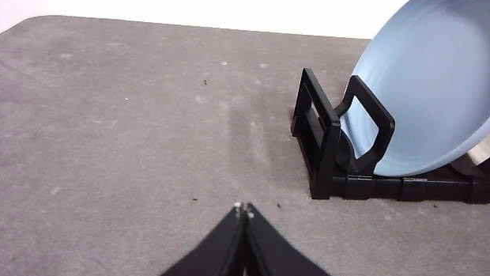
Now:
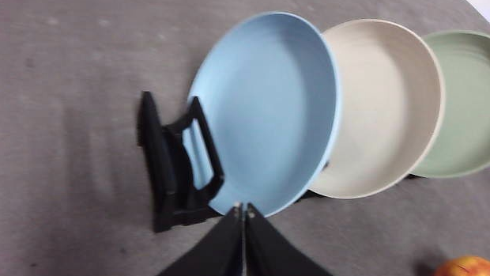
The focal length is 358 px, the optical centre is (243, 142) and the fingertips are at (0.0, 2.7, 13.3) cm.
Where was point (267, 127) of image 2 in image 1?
[441, 91]
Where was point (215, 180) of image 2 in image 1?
[382, 135]
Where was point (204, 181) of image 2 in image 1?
[366, 148]
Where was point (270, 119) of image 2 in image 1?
[444, 81]
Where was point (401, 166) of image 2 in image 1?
out of view
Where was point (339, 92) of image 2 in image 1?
out of view
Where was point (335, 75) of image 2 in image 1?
out of view
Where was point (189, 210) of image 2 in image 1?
[350, 177]
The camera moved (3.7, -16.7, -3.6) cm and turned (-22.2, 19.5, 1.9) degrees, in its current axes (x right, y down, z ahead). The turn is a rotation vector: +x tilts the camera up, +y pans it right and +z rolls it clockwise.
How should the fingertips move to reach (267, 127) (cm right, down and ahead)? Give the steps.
Match in image 1: (441, 91)
Lens distortion: small
With the camera's turn undone = (441, 91) rotated by (22.2, -19.5, -1.9) degrees = (313, -56)
Disparity in y = -56 - 127 = -183 px
Pixels from centre = -56 - 142 = -198 px
Depth = (focal length * move down - pixels from centre * move ahead) / disparity = (358 * (-16.7) - (-198) * (-3.6)) / (-183) = (-5978.6 - 712.8) / (-183) = -6691.4 / (-183) = 36.6 cm
Right of the camera = (x - centre x) * depth / focal length = (267 - 243) * 36.6 / 358 = 2.5 cm
Down from the camera = (y - centre y) * depth / focal length = (127 - 142) * 36.6 / 358 = -1.5 cm
Offset = (right, down, depth) - fingertips = (2.5, -1.5, 36.6) - (0.0, 2.7, 13.3) = (2.5, -4.2, 23.3) cm
If I closed now, would that point be between the fingertips? no
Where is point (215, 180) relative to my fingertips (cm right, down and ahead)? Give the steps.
Match in image 1: (382, 135)
Lens distortion: small
With the camera's turn undone = (382, 135) rotated by (22.2, -19.5, -1.9) degrees = (256, -11)
Disparity in y = -11 - 180 = -191 px
Pixels from centre = -11 - 142 = -153 px
Depth = (focal length * move down - pixels from centre * move ahead) / disparity = (358 * (-16.7) - (-153) * (-3.6)) / (-191) = (-5978.6 - 550.8) / (-191) = -6529.4 / (-191) = 34.2 cm
Right of the camera = (x - centre x) * depth / focal length = (215 - 243) * 34.2 / 358 = -2.7 cm
Down from the camera = (y - centre y) * depth / focal length = (180 - 142) * 34.2 / 358 = 3.6 cm
Offset = (right, down, depth) - fingertips = (-2.7, 3.6, 34.2) - (0.0, 2.7, 13.3) = (-2.7, 0.9, 20.9) cm
If I closed now, would that point be between the fingertips? no
